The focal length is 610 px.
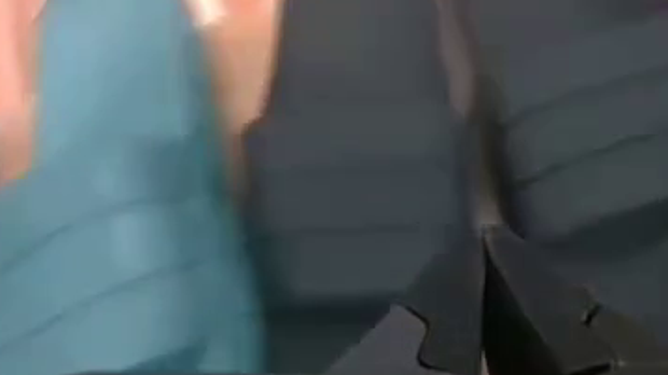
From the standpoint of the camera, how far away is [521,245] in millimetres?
93

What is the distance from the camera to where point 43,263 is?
0.728 ft

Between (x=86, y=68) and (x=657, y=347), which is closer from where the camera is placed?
(x=657, y=347)

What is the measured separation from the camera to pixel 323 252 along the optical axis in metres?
0.225

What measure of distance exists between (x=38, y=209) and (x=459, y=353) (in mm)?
209

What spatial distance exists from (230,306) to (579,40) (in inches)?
6.54

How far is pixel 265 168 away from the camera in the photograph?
23.9 centimetres

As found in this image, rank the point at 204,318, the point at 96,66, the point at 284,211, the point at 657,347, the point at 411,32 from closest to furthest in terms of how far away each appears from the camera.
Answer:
the point at 657,347, the point at 204,318, the point at 284,211, the point at 411,32, the point at 96,66

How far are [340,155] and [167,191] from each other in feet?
0.208

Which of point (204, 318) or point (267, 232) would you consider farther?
point (267, 232)

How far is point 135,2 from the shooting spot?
31.2cm

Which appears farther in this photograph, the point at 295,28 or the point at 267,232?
the point at 295,28

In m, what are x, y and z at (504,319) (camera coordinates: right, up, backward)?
(0.023, -0.018, -0.082)

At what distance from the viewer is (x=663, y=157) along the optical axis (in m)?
0.209

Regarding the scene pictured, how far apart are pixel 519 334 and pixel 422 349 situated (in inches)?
0.73

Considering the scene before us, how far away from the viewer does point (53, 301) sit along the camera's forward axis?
21.7cm

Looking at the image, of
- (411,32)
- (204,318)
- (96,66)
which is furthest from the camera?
(96,66)

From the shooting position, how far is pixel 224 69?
1.070ft

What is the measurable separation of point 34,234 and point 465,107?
160 millimetres

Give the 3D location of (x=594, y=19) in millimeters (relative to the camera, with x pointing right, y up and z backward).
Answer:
(113, 73, -248)

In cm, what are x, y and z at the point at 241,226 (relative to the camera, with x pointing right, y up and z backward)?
(-3.4, -1.4, -23.8)

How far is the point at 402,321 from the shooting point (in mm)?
70
